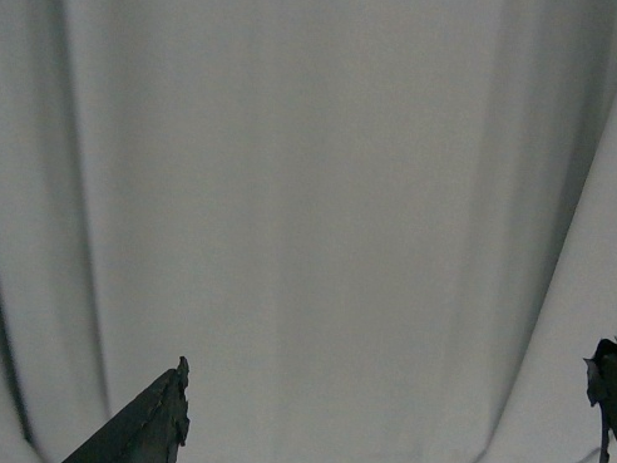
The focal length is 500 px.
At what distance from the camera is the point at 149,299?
0.36 metres

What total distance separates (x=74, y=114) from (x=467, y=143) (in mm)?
248

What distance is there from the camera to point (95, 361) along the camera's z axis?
0.39 metres

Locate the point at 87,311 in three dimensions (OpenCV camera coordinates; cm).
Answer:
(-16.2, 5.9, 36.9)

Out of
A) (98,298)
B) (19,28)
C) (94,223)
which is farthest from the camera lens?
(98,298)

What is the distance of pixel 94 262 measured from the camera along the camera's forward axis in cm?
34.6

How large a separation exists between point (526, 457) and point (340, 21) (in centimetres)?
43.7

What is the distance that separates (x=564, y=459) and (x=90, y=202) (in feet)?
1.63

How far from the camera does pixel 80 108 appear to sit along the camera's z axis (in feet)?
0.99

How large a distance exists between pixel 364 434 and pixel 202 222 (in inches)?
9.89

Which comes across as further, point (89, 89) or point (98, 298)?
point (98, 298)

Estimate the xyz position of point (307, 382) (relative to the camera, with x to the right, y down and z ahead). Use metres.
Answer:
(0.000, 0.126, 0.413)

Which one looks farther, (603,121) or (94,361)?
(94,361)

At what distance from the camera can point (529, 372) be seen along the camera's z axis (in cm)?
40.9

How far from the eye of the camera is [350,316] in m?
0.39

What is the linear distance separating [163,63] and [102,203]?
3.83 inches

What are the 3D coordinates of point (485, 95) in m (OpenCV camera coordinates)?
(0.114, -0.087, 0.321)

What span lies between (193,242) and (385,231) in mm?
135

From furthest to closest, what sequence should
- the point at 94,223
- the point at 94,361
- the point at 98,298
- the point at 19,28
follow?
the point at 94,361
the point at 98,298
the point at 94,223
the point at 19,28

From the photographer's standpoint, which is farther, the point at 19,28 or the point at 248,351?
the point at 248,351

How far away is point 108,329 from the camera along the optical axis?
14.48 inches

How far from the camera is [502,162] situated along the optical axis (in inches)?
13.48

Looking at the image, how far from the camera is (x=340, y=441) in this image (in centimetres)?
45.1
